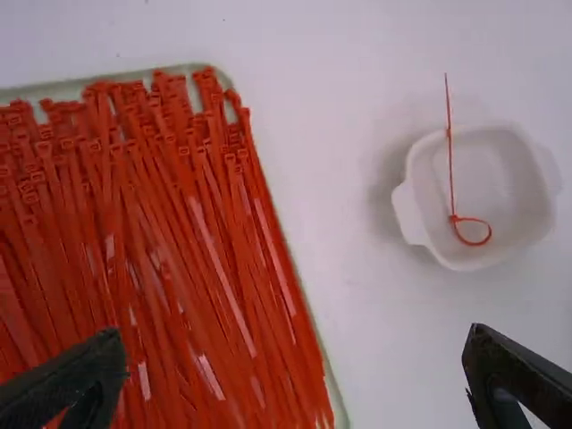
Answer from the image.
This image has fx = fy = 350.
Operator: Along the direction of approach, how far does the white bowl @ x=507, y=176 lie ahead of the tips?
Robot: 33.0 centimetres.
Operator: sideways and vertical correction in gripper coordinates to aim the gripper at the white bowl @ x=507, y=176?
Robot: The gripper should go 25.9 centimetres right and 6.7 centimetres down.
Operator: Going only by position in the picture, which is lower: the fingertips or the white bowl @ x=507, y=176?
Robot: In the picture, the fingertips appear lower than the white bowl @ x=507, y=176.
